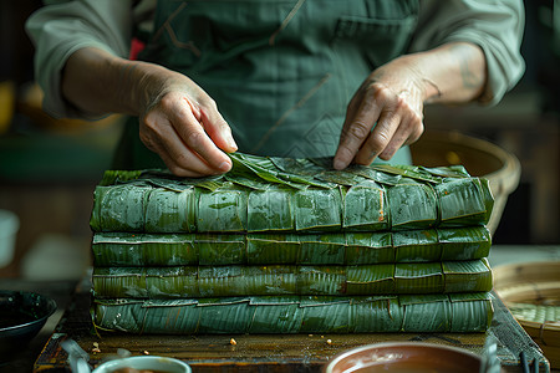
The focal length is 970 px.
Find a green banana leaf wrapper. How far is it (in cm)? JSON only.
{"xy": [291, 198], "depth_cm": 110.8}
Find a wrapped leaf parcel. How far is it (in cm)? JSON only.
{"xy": [291, 250], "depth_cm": 109.8}
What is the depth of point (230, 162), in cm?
115.0
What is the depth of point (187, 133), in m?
1.158
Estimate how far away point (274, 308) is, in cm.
110.7
